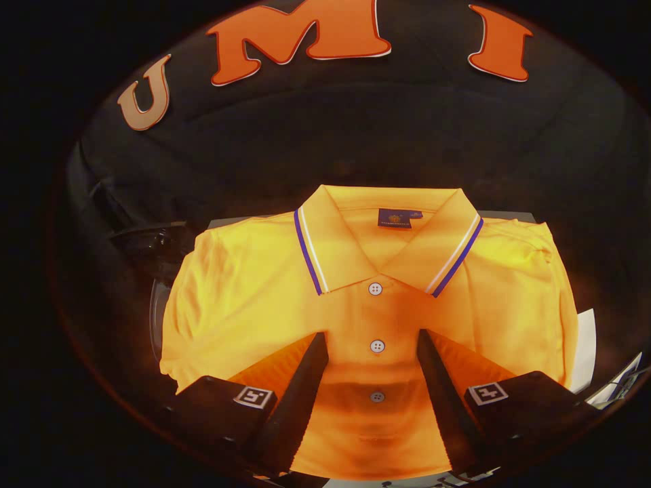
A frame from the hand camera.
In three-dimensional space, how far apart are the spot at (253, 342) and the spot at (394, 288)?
About 12.6 centimetres
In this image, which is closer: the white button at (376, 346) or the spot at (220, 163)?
The white button at (376, 346)
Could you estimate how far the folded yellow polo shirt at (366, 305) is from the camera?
About 16.2 centimetres
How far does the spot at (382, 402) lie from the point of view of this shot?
About 11.2 centimetres
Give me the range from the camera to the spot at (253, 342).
About 15.9 centimetres
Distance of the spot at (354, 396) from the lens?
About 12.0 centimetres
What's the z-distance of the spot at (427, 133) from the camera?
About 39.6 centimetres
